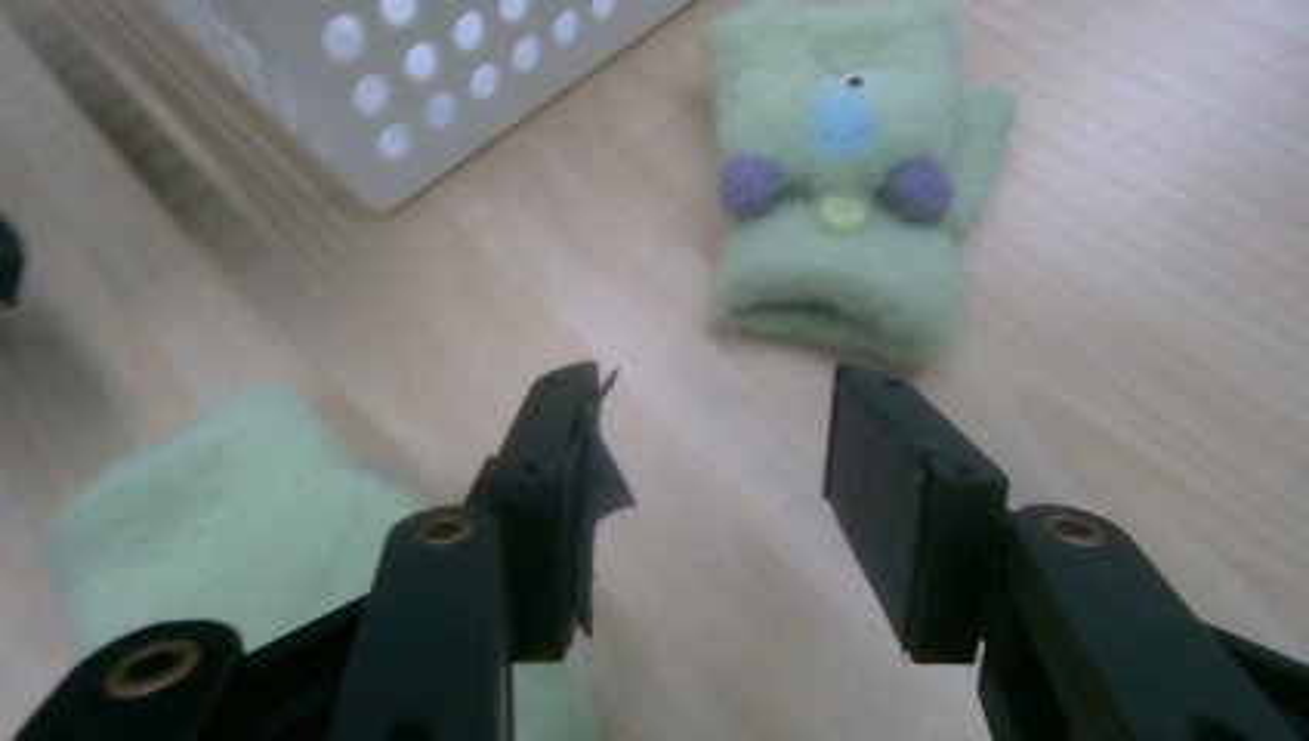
Query: How far back from the lens is the white perforated basket? Use centimeters. Use a full sentence.
Result: Along the camera's viewing axis, the white perforated basket is 16.2 cm out.
Query: How far back from the lens is the purple pompom at (751, 186)? Use centimeters. Use a full sentence.
Result: Along the camera's viewing axis, the purple pompom at (751, 186) is 16.5 cm out.
Query: How far back from the lens is the fuzzy pale-green plush toy at (859, 143)? Use centimeters. Use a full sentence.
Result: Along the camera's viewing axis, the fuzzy pale-green plush toy at (859, 143) is 16.5 cm out.
Query: What's the purple pompom at (751, 186)'s width? Use centimeters. Use a full sentence.
Result: The real width of the purple pompom at (751, 186) is roughly 1.5 cm.
